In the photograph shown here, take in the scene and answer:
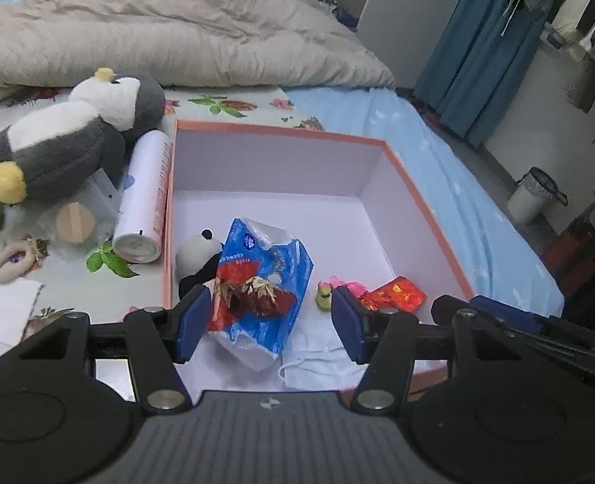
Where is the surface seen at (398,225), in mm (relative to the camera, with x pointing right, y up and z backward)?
(143, 22, -488)

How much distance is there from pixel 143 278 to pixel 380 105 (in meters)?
0.730

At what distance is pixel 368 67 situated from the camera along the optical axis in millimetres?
892

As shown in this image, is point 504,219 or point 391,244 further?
point 504,219

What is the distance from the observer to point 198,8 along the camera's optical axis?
2.457 feet

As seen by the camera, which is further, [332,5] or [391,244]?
[332,5]

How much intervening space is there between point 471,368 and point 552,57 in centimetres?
235.5

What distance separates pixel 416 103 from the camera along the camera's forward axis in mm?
2323

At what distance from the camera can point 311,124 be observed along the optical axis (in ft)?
2.235

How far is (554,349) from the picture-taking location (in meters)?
0.137

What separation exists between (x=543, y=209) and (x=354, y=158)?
1.965 metres

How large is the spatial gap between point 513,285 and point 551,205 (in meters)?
1.703

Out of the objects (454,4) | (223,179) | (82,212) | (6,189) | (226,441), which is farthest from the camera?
(454,4)

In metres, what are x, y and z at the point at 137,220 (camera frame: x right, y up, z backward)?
(-0.181, 0.022, -0.374)

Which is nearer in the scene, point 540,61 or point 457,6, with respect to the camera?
point 540,61

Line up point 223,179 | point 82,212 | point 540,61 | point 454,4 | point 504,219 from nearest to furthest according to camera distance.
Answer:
point 82,212
point 223,179
point 504,219
point 540,61
point 454,4

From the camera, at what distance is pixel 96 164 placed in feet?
1.310

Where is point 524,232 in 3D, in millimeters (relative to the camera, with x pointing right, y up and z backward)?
(1356, 23, -1806)

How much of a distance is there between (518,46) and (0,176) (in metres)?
2.366

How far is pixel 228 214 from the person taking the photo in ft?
1.611

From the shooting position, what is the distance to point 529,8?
90.6cm

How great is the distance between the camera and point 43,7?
64.4 centimetres

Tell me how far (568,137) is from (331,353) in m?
2.093
